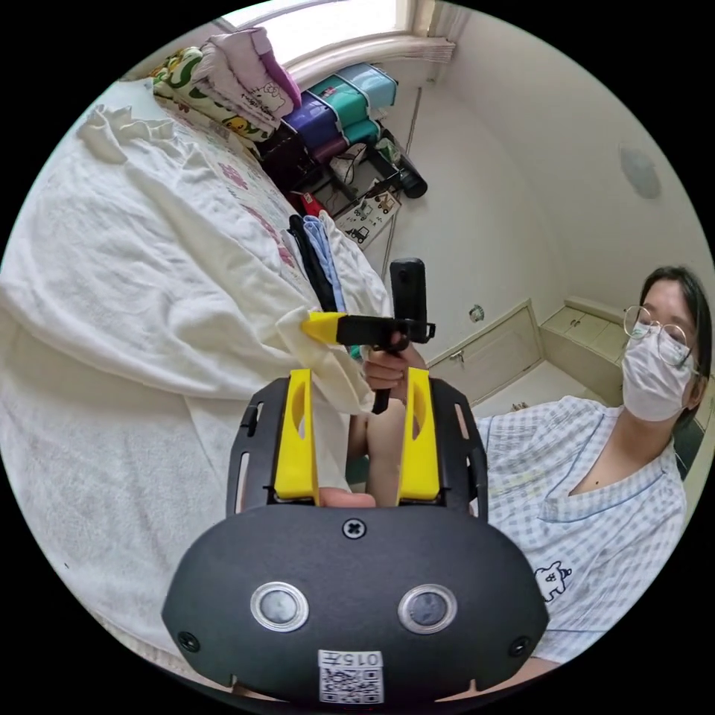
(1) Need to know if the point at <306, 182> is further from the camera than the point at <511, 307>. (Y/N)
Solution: N
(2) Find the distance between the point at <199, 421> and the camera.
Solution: It's 16 cm away.
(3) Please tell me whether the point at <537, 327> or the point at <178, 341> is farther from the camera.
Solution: The point at <537, 327>.
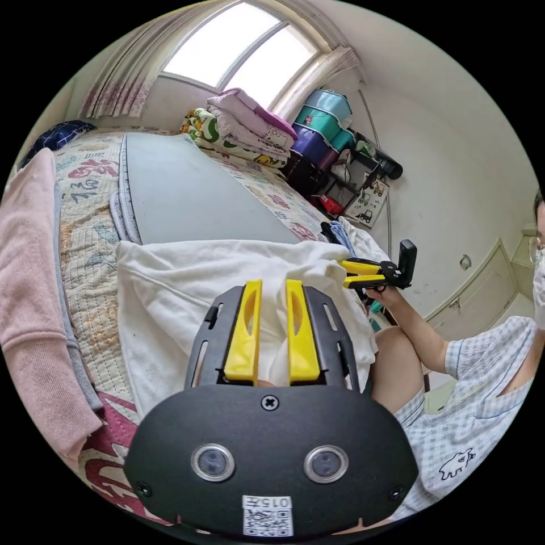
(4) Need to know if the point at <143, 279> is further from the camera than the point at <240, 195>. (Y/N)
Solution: N
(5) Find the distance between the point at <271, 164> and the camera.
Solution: It's 180 cm away.
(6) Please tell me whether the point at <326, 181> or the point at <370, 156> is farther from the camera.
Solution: The point at <326, 181>.
